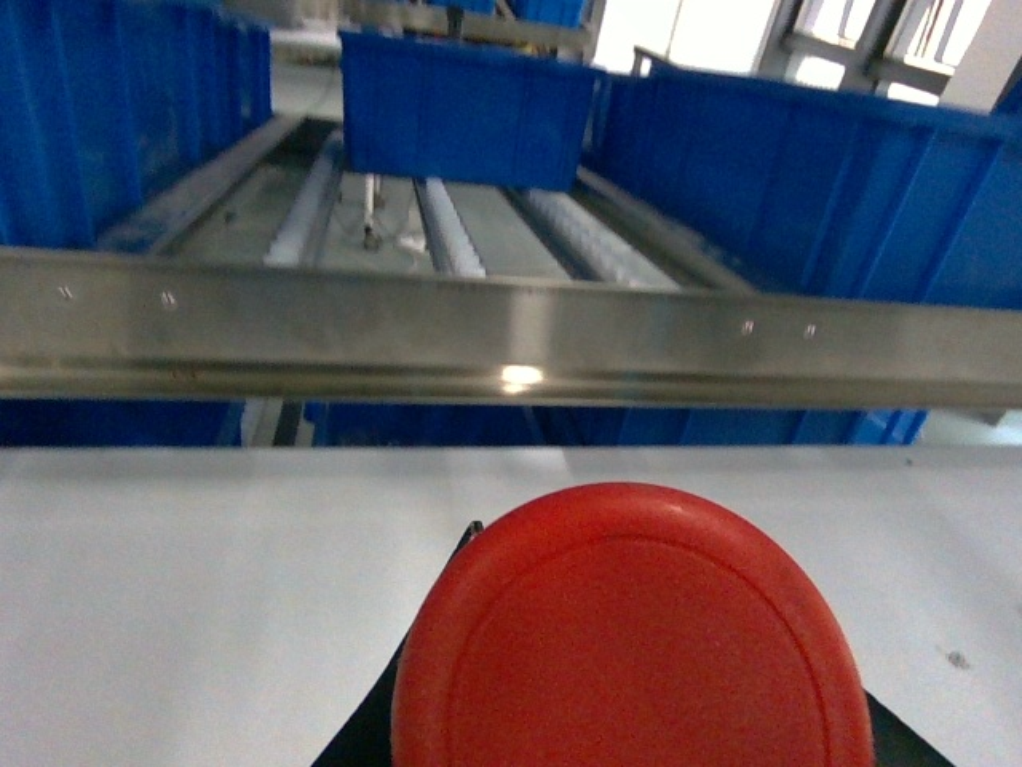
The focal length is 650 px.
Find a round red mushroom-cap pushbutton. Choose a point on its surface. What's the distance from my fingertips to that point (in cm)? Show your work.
Where the fingertips would meet: at (584, 544), depth ≈ 10.0 cm
Round red mushroom-cap pushbutton: at (623, 623), depth ≈ 6.8 cm
Ahead = object depth - fingertip depth = 6.8 - 10.0 = -3.2 cm
Right of the fingertips ≈ 0.1 cm
Down from the fingertips ≈ 0.1 cm
Total distance = √(ahead² + right² + down²) = √((-3.2)² + 0.1² + 0.1²) = 3.2 cm
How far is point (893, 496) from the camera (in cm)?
61.6
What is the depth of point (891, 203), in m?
0.502
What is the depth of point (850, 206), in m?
0.511
